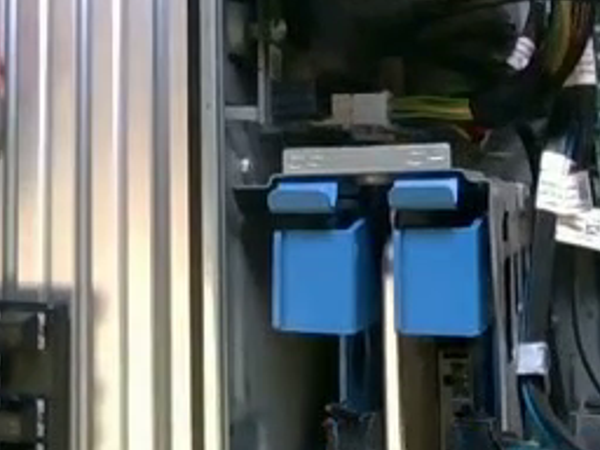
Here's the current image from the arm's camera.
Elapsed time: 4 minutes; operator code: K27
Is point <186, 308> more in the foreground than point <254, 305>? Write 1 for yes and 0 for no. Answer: 0
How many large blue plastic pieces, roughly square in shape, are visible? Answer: Two pieces.
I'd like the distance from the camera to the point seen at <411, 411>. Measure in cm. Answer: 24.2 cm
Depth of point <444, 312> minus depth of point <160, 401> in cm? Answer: -20.4 cm
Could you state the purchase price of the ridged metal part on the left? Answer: The photo does not show what that part cost.
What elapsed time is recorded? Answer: 4 minutes.
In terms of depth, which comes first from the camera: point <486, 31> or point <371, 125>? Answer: Point <371, 125>
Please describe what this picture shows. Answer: The picture shows what appears to be the interior of an electronic device, with plastic parts held in a dark frame, a ridged metal surface on the left, and bundled cables on the right.
